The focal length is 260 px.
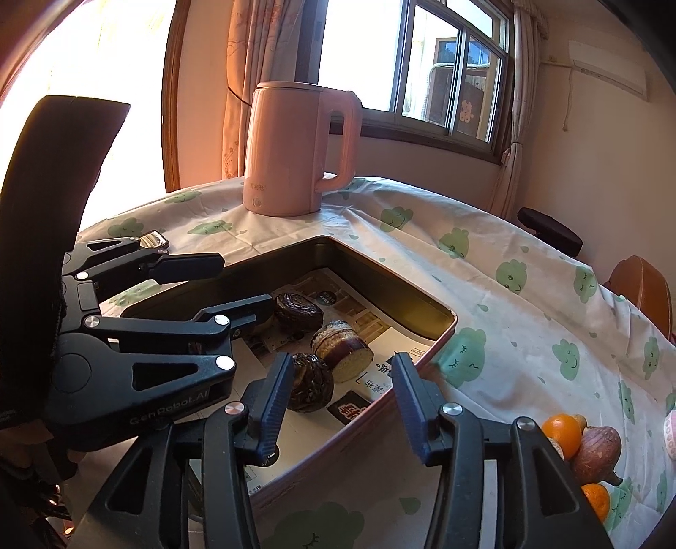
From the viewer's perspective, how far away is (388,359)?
190 millimetres

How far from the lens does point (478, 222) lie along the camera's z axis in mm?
331

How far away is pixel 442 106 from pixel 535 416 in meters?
1.866

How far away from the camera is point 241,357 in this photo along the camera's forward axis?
17.6 centimetres

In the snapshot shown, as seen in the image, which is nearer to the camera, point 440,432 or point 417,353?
point 440,432

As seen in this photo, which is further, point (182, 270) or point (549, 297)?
point (549, 297)

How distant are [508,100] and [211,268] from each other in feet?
8.098

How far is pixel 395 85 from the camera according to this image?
1075mm

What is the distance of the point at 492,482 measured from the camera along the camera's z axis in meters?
0.111

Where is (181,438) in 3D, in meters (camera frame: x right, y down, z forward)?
(-0.052, 0.048, 0.062)

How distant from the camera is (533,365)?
19.3 cm

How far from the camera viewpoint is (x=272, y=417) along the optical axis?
0.078m

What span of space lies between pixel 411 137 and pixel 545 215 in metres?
1.407

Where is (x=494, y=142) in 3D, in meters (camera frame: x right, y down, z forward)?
(1.293, -1.252, 1.630)

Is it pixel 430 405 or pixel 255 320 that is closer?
pixel 430 405

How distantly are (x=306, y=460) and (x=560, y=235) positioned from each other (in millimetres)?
2039

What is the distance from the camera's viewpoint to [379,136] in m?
1.152

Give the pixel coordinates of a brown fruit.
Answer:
(600, 454)
